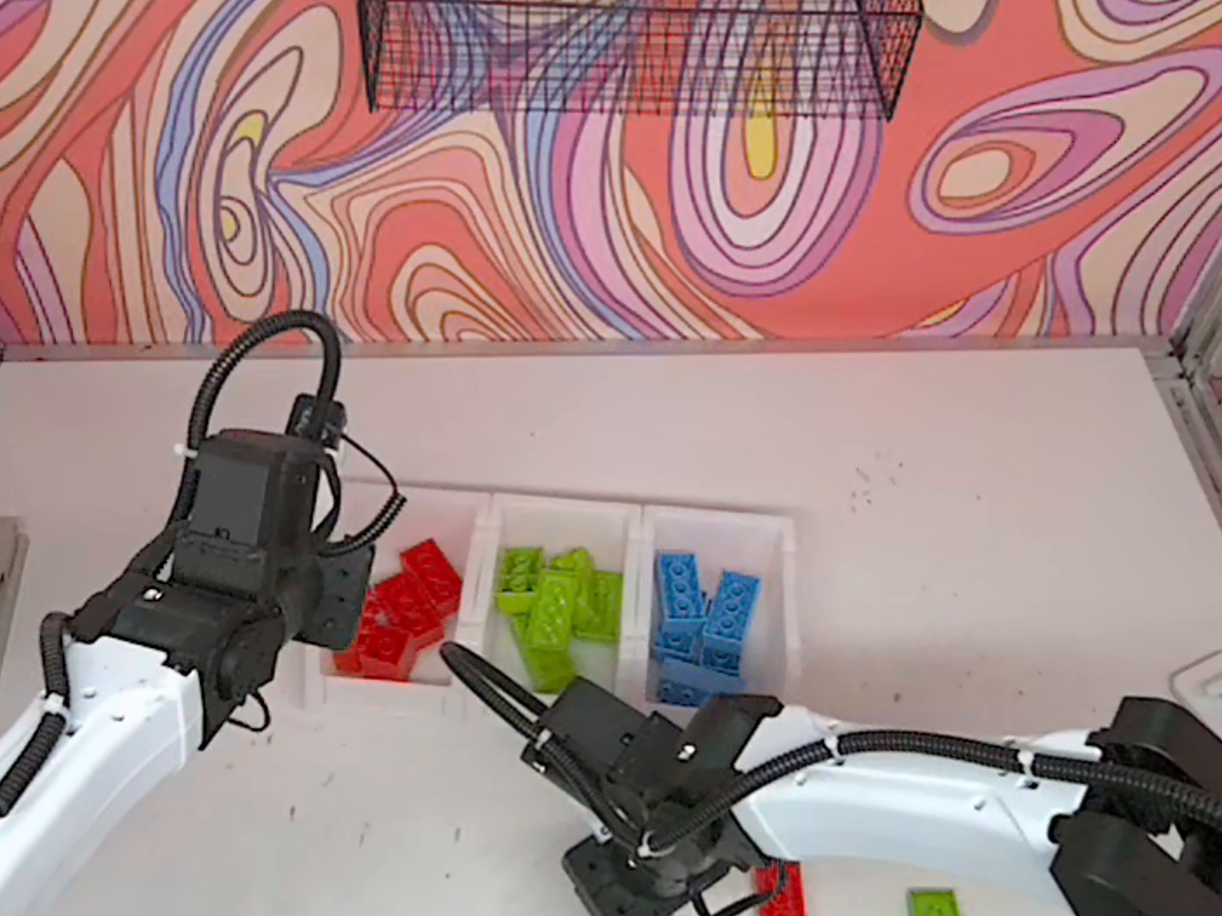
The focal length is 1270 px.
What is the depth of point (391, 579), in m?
1.04
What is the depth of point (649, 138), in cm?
111.7
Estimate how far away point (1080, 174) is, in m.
1.15
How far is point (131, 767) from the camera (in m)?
0.55
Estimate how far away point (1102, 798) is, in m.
0.51
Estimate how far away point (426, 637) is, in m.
1.00
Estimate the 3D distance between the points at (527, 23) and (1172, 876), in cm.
81.5
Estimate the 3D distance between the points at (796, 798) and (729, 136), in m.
0.69
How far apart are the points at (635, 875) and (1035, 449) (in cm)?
63.0
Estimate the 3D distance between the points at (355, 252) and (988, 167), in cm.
58.3
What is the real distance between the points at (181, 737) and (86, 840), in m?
0.07
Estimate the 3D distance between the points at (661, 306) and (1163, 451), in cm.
48.9
